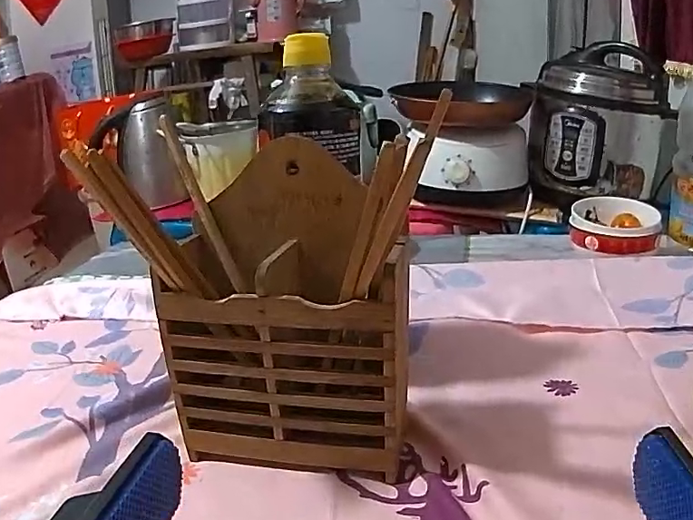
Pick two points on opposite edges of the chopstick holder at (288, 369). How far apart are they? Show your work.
Physical size ≈ 20.4 cm
Edge pixels: (281, 139), (281, 466)
Size in pixels = 466 − 139 = 327 px
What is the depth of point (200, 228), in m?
0.35
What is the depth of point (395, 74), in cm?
238.2
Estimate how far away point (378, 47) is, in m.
2.33
